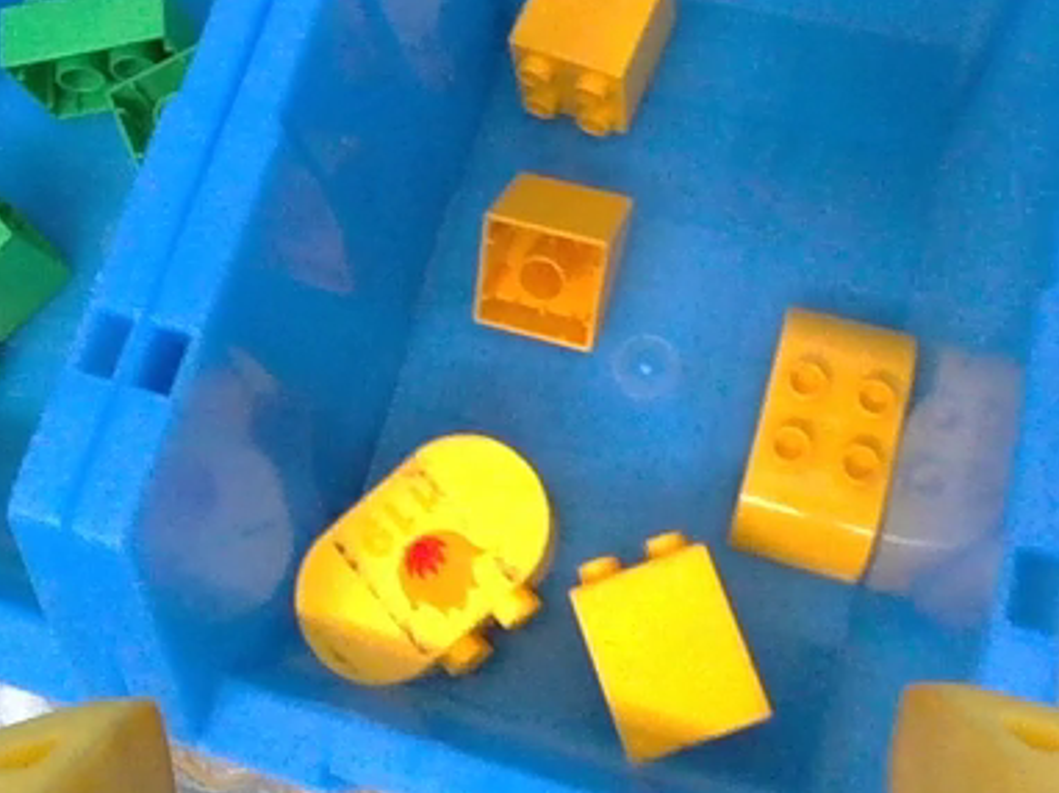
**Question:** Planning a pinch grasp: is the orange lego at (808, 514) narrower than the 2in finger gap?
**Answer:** Yes.

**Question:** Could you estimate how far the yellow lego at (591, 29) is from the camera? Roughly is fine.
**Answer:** About 11in.

